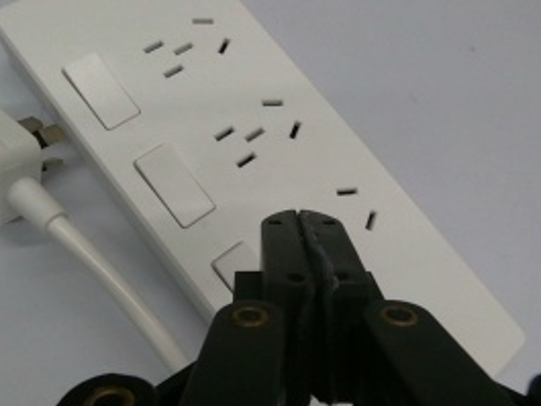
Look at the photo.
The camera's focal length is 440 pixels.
true width of the white switch at pixel (90, 78)	13mm
spatial distance the white switch at pixel (90, 78) to the power strip at pixel (215, 137)	49mm
the power strip z distance from camera	161mm
